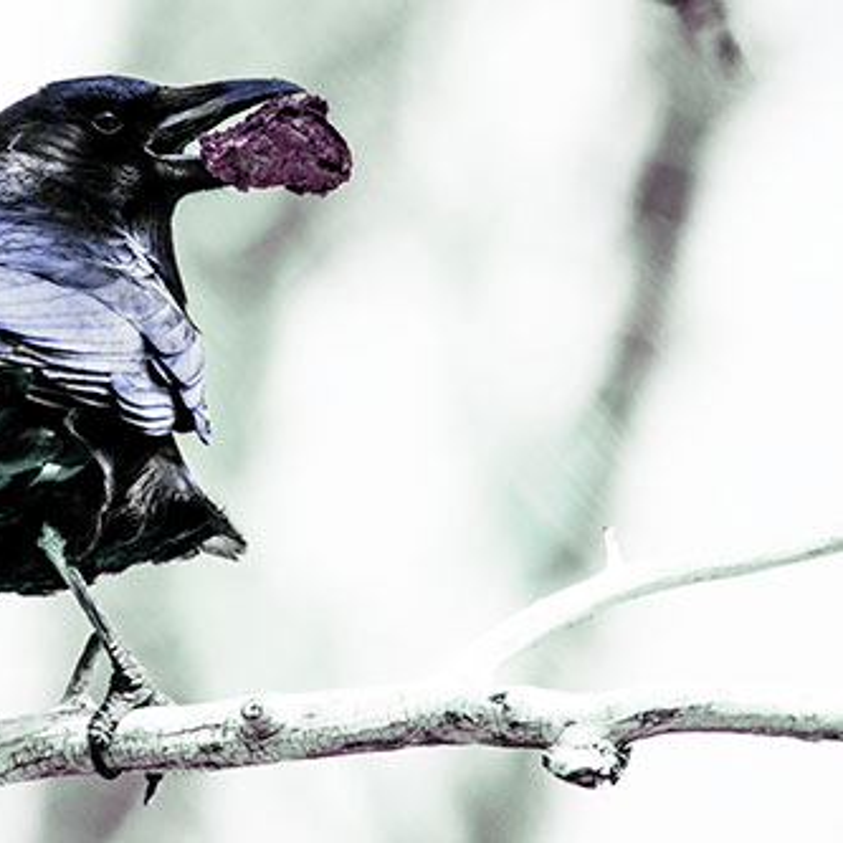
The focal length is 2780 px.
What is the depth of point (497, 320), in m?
0.913
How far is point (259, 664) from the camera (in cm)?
90.3
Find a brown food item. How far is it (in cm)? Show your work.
Position in the image: (279, 148)
Edges: (201, 153), (348, 148)
Size in the image = sqrt((348 - 201)^2 + (153 - 148)^2) = 147 px
Actual size ≈ 4.1 cm
Distance = focal length * actual size / size in the image = 2780 * 4.1 / 147 = 77.5 cm
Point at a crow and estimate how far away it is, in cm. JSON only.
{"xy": [6, 375], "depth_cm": 70.1}
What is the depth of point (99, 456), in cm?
73.5
